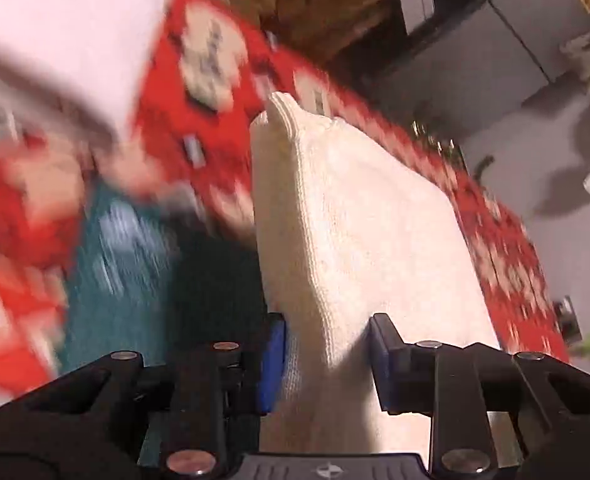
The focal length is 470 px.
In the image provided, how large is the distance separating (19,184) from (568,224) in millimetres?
1679

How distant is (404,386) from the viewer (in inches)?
4.01

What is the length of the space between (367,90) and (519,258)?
1.194 meters

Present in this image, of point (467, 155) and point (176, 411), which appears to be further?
point (467, 155)

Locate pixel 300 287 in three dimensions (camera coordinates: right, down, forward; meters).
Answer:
(0.002, 0.015, 0.153)

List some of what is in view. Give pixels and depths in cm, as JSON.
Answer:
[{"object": "folded cream knitted garment", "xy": [362, 231], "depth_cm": 17.9}]

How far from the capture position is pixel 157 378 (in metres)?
0.093

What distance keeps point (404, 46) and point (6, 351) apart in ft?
5.592

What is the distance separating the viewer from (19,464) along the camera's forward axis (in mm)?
55

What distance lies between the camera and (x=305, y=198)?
6.56 inches

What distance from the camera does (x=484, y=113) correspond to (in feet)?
5.820

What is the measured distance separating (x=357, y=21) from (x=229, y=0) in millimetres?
484

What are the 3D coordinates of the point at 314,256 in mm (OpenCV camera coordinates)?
(6, 6, 155)

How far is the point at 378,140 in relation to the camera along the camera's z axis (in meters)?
0.510

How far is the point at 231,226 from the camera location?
300mm

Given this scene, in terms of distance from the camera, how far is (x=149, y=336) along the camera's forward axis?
0.735 ft

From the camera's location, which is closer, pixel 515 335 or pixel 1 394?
pixel 1 394

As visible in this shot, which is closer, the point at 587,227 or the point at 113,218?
the point at 113,218
